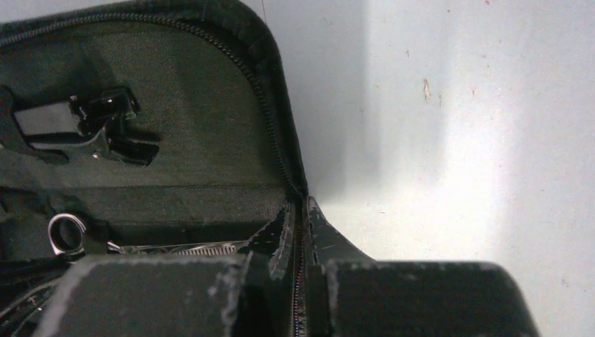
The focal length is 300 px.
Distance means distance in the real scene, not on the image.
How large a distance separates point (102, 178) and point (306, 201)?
0.384 ft

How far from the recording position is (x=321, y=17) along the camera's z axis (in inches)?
5.09

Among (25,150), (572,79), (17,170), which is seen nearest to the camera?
(572,79)

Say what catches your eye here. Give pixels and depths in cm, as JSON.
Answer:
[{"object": "black hair clip", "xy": [84, 123], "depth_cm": 14.1}]

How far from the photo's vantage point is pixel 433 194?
138 mm

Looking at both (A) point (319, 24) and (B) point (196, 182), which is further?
(B) point (196, 182)

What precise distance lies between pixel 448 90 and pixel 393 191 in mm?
50

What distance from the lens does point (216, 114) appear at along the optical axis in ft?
0.476

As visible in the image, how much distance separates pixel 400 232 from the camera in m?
0.145

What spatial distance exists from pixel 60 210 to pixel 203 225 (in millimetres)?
91

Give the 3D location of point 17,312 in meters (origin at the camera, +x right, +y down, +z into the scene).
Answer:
(-0.143, 0.072, 0.152)

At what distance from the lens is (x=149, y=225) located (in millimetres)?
172

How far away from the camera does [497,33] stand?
117 millimetres

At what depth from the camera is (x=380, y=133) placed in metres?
0.136

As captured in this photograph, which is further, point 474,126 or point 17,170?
point 17,170

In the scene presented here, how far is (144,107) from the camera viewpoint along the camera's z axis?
149 millimetres

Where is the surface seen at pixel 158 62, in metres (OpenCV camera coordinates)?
(-0.067, -0.051, 0.141)

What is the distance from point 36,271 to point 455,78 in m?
0.228
